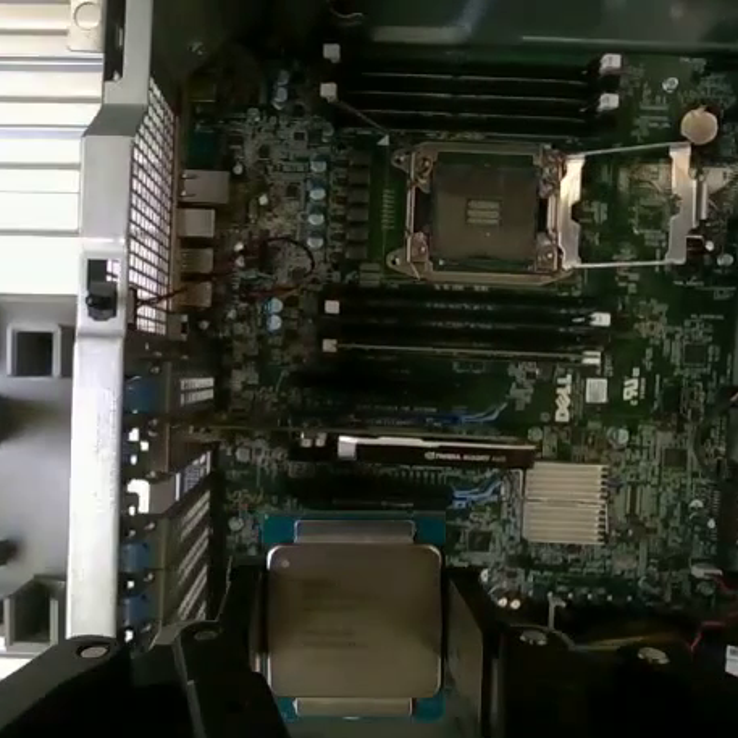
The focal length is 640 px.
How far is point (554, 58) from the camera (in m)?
0.345
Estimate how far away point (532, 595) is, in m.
0.358
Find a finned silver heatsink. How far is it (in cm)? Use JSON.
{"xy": [567, 493], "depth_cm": 35.0}
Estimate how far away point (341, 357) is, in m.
0.354
